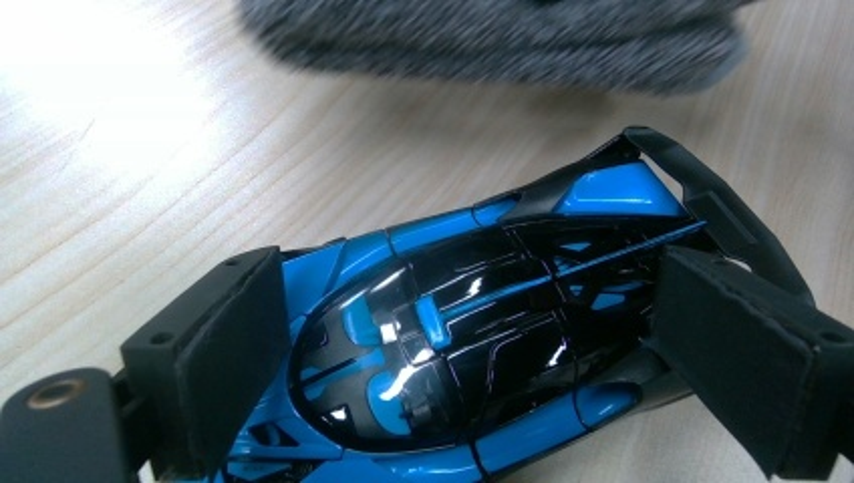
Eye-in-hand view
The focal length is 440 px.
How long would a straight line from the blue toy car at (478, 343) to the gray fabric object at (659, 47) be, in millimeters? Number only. 99
